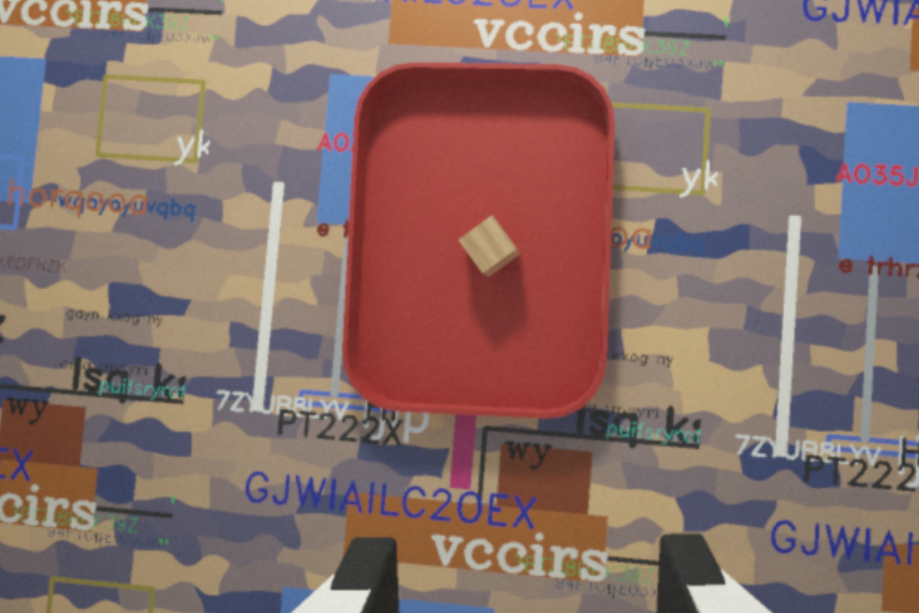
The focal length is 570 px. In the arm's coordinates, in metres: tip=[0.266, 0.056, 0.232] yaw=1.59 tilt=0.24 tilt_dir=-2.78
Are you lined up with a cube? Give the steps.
Cube: pixel (489, 246)
Going straight down, the gripper lands at: (559, 391)
Gap right in the picture ≈ -0.048 m
Gap up in the picture ≈ 0.104 m
Picture right, in the arm's axes = (cos(yaw), sin(yaw)) = (cos(1.59), sin(1.59)) = (-0.019, 1.000)
Picture up, in the arm's axes = (-sin(yaw), cos(yaw)) = (-1.000, -0.019)
Move = gap right × picture right + gap up × picture up = -0.048 × (-0.019, 1.000) + 0.104 × (-1.000, -0.019) = (-0.103, -0.050) m
New position = tip + move = (0.266, 0.056) + (-0.103, -0.050) = (0.163, 0.006) m
Distance to move = √((-0.103)² + (-0.050)²) = 0.114 m
Lined up (within 0.02 m)? 0.114 ≥ 0.02, so no
